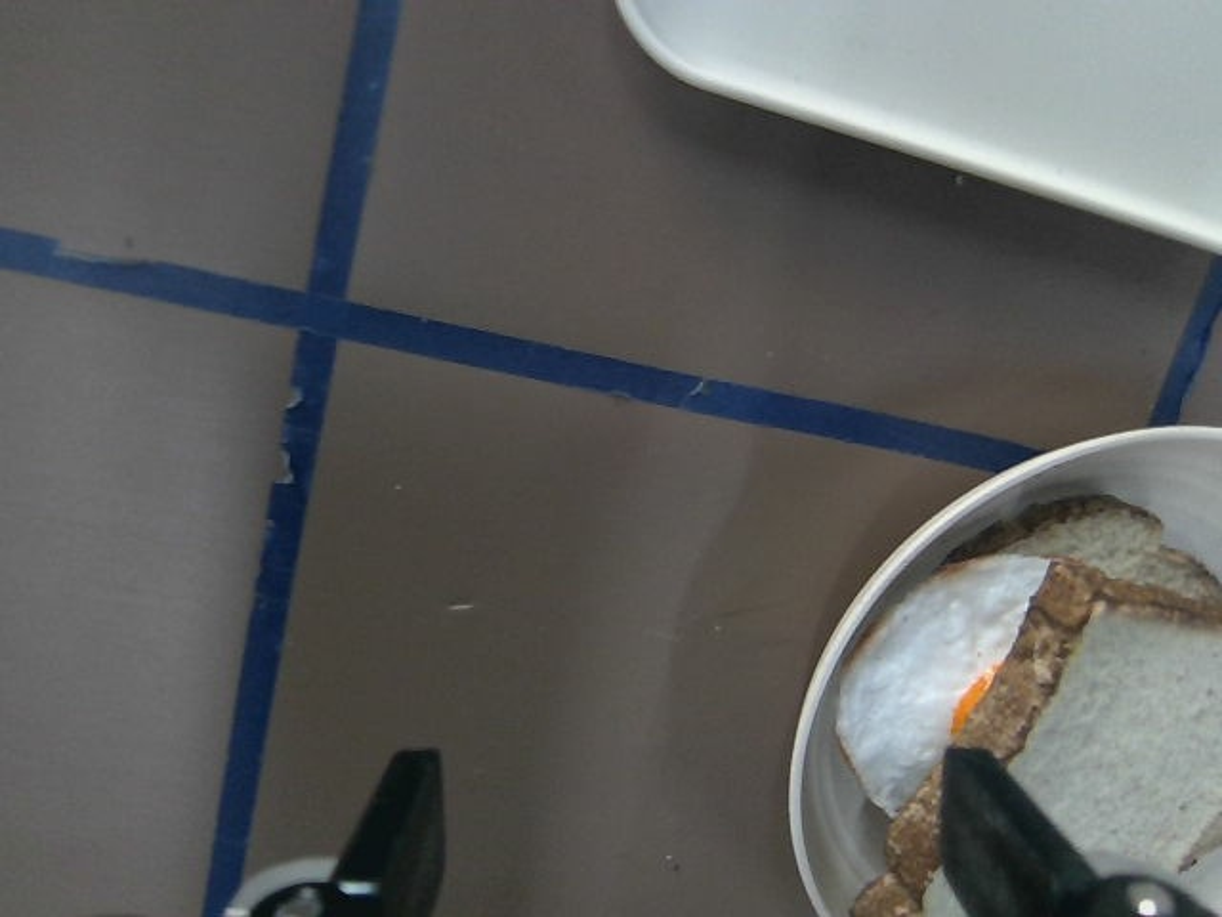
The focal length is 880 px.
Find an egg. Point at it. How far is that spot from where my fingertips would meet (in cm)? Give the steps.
Where the fingertips would meet: pixel (684, 778), depth ≈ 16.0 cm
Egg: pixel (923, 667), depth ≈ 22.8 cm
Forward = object depth - fingertip depth = 22.8 - 16.0 = 6.8 cm
Right of the fingertips ≈ 6.7 cm
Down from the fingertips ≈ -0.4 cm
Distance = √(forward² + right² + down²) = √(6.8² + 6.7² + (-0.4)²) = 9.6 cm
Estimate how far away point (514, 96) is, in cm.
20.6
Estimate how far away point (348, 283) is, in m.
0.212
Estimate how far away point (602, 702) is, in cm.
25.1
